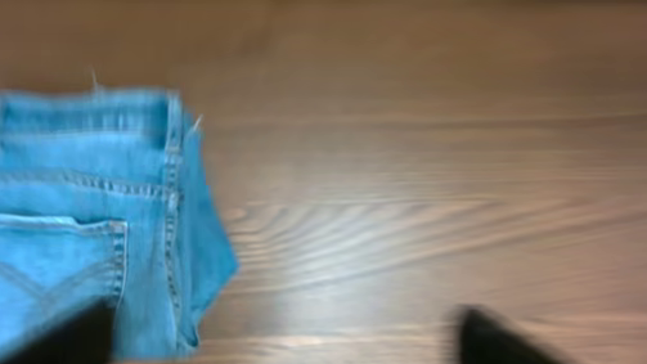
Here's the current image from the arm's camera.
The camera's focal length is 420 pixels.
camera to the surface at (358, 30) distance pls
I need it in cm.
About 48.3 centimeters

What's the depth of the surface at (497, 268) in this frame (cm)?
About 44.5 centimeters

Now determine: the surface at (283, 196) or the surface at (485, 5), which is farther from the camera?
The surface at (485, 5)

